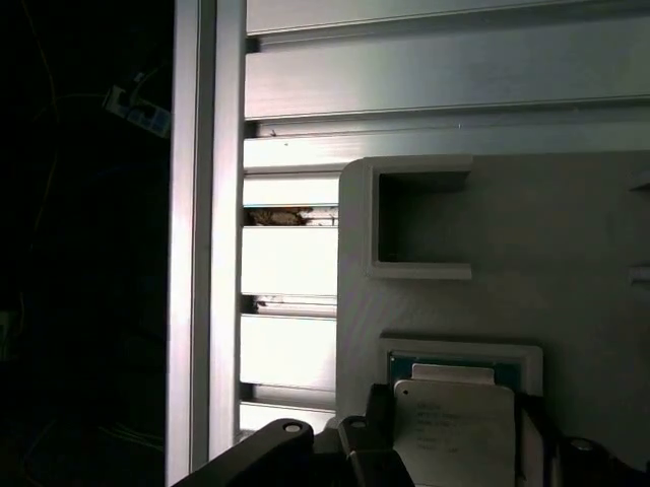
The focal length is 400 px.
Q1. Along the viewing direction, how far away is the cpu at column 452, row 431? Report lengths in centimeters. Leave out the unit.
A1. 14

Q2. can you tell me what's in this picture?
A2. a black gripper is at a computer chip sitting in a grey plastic tray, on a slatted metal surface with a dark area off to the left.

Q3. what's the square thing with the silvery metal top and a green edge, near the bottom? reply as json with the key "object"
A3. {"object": "cpu"}

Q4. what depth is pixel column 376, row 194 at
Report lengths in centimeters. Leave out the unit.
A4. 13

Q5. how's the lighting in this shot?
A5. uneven, with bright glare on the metal and a very dark left side

